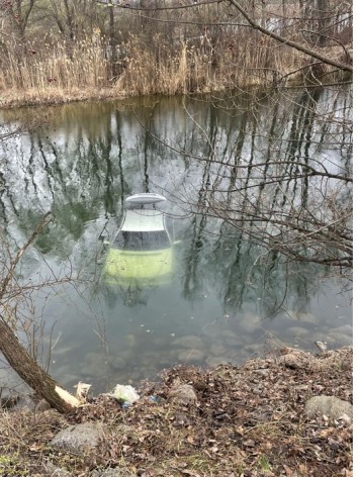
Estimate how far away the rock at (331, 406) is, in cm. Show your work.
Edges: (304, 405), (352, 409)
Actual span ≈ 23.5 cm
Apparent span = √((352 − 304)² + (409 − 405)²) = 48 px
Focal length ≈ 530 px
Depth = focal length × actual span / apparent span = 530 × 23.5 / 48 = 259.5 cm
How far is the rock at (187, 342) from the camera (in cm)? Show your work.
Edges: (171, 343), (203, 343)
Actual span ≈ 25.0 cm
Apparent span = 203 − 171 = 32 px
Depth = focal length × actual span / apparent span = 530 × 25.0 / 32 = 414.1 cm
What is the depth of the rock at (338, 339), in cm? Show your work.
Edges: (325, 339), (351, 339)
Actual span ≈ 19.5 cm
Apparent span = 351 − 325 = 26 px
Depth = focal length × actual span / apparent span = 530 × 19.5 / 26 = 397.5 cm
